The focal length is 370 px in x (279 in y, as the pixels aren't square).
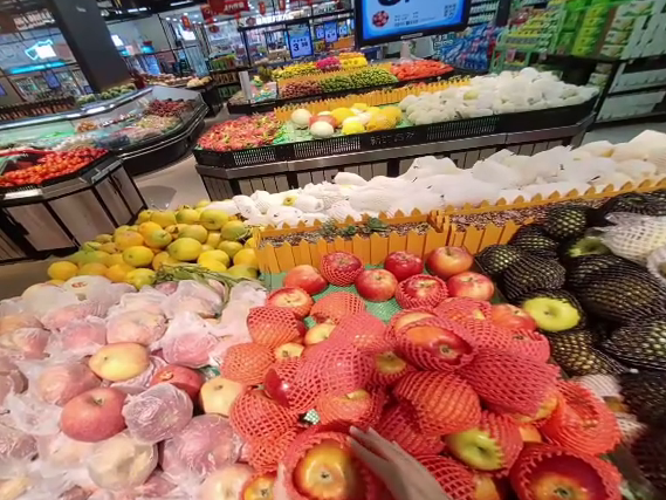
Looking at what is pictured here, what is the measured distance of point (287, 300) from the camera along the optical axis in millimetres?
670

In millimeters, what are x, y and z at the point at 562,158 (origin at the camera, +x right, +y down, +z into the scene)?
(611, -324, 1128)

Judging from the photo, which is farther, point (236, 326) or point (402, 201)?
point (402, 201)

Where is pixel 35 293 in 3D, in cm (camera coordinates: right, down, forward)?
(-64.5, 12.5, 71.1)

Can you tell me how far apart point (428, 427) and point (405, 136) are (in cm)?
258.4

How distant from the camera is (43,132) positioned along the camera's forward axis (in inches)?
207.33

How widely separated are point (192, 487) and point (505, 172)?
1183 millimetres

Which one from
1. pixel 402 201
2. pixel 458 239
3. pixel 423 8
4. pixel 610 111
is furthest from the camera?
pixel 610 111

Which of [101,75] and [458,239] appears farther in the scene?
[458,239]

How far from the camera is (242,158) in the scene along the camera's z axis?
2453mm

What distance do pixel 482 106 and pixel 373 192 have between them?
2049mm

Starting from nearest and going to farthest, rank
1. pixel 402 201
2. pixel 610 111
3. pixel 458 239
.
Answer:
1. pixel 458 239
2. pixel 402 201
3. pixel 610 111

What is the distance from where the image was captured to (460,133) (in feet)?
9.08

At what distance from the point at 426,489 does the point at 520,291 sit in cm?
47.2

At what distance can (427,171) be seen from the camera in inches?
49.60

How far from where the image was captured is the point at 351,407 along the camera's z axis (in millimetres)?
433

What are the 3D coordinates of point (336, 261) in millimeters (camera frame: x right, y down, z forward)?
(3, 32, 750)

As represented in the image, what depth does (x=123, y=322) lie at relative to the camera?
0.59m

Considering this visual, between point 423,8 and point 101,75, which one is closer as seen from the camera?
point 101,75

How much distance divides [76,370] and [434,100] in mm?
2888

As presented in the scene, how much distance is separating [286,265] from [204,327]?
0.902 ft

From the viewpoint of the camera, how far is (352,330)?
1.803ft

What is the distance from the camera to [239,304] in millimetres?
659
